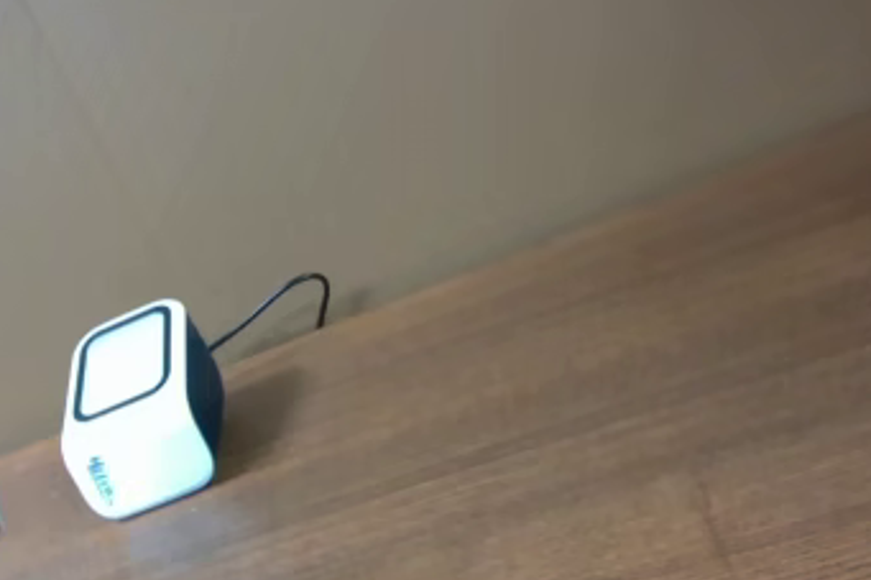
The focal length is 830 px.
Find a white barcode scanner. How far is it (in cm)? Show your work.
Pixel: (146, 379)
Edge pixels: (61, 440), (221, 379)
Apparent size = sqrt((221 - 61)^2 + (440 - 379)^2) = 171 px
Physical size: about 10.9 cm
Depth = focal length * physical size / apparent size = 830 * 10.9 / 171 = 52.9 cm
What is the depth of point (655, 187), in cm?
61.5
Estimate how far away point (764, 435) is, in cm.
35.2
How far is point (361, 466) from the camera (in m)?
0.465
